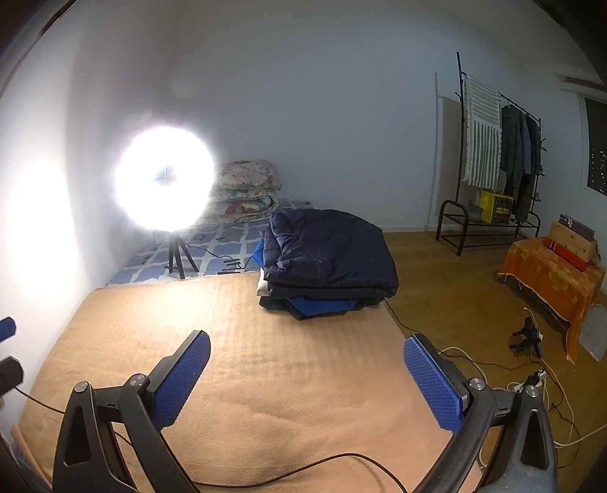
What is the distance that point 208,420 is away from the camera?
316 mm

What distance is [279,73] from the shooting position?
4.090 feet

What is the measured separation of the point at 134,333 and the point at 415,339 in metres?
0.634

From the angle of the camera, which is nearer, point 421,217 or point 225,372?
point 225,372

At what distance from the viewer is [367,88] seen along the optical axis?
1427mm

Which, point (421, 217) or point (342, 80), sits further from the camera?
point (421, 217)

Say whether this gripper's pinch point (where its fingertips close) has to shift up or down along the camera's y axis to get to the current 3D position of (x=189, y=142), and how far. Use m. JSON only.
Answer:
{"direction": "up", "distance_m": 0.405}

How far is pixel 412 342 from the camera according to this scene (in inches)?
3.88

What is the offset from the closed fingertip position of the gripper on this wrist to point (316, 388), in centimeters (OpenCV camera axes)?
(1.9, 19.9, 25.7)

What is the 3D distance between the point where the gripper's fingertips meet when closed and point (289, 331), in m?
0.402

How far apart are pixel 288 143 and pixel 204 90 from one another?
0.748m

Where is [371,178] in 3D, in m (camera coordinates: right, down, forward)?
(0.547, -0.683, 1.794)

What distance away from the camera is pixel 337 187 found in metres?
1.760

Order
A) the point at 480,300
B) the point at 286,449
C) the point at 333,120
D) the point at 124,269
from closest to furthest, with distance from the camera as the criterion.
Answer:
the point at 286,449 → the point at 124,269 → the point at 480,300 → the point at 333,120

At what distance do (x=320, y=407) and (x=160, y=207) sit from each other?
68.2cm

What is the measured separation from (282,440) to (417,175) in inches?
85.17

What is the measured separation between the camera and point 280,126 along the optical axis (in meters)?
1.453

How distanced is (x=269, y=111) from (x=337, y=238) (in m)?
1.311

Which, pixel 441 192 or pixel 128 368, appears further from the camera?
pixel 441 192

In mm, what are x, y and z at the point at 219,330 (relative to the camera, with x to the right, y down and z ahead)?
(-201, 163, 506)

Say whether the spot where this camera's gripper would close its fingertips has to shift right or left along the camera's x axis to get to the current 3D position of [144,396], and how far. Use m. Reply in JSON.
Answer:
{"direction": "left", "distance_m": 0.057}

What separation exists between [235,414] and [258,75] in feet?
5.883

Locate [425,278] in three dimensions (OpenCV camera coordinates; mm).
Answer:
(708, 104, 1255)

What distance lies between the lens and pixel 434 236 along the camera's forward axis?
1.852 metres

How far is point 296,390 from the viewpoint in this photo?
38.4cm

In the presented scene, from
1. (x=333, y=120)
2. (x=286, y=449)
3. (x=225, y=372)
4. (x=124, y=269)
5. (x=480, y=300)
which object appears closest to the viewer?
(x=286, y=449)

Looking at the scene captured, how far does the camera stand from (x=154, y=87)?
85.2 centimetres
